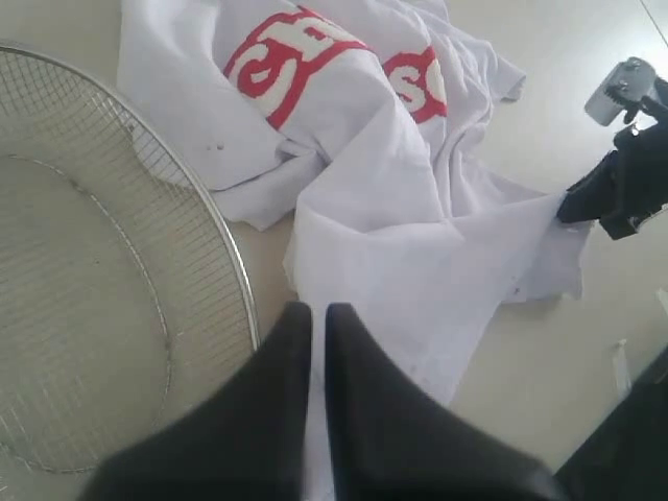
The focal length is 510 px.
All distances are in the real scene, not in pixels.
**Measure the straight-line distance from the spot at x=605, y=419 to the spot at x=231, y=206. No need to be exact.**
41 cm

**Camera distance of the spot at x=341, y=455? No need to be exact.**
8 cm

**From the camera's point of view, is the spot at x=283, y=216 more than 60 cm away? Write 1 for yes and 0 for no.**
0

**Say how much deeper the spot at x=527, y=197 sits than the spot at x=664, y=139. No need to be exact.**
16 cm

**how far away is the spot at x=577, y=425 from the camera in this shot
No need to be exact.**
49 cm

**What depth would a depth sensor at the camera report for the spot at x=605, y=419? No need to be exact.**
50 cm

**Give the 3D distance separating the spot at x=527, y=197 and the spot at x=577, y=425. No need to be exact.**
22 cm

